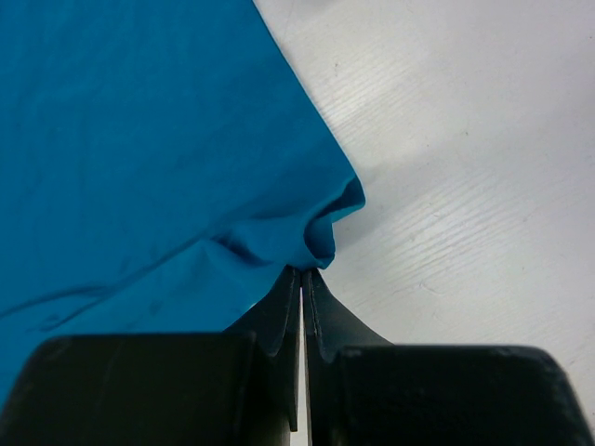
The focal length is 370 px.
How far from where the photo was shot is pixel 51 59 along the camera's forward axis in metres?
0.270

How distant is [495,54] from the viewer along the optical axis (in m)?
0.230

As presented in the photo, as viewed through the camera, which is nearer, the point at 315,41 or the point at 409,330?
the point at 315,41

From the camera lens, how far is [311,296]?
0.351 feet

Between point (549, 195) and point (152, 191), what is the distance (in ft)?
0.925

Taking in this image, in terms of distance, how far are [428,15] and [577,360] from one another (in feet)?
0.856

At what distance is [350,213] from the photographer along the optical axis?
0.853ft

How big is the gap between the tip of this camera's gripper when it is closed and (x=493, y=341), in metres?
0.118

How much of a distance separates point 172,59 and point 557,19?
0.828ft

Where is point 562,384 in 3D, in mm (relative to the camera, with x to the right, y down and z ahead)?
(23, 14, 32)

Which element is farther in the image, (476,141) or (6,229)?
(6,229)

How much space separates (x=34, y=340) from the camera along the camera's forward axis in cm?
31.5

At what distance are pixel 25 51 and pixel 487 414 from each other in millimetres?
362

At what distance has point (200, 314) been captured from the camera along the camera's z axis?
0.293 m

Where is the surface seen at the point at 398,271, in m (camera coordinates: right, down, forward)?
(0.067, 0.031, 0.265)

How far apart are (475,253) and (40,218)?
33.8 centimetres

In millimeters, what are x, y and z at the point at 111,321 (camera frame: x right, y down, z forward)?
(-161, 77, 301)

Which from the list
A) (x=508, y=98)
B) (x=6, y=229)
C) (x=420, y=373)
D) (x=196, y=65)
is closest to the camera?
(x=420, y=373)

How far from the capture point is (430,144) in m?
0.245

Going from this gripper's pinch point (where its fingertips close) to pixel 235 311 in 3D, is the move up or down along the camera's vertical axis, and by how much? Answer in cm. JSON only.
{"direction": "down", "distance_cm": 4.8}

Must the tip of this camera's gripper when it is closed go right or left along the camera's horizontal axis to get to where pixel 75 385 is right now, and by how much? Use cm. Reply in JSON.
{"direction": "left", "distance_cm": 1.8}

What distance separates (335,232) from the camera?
0.867ft

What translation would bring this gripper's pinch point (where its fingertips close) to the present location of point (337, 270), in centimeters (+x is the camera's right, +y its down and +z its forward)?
(2.6, 1.3, 12.1)

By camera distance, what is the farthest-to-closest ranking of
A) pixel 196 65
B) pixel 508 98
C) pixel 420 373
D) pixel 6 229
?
pixel 6 229, pixel 196 65, pixel 508 98, pixel 420 373

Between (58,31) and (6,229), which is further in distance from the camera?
(6,229)

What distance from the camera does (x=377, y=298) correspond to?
0.271 m

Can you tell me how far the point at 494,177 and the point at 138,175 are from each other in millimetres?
256
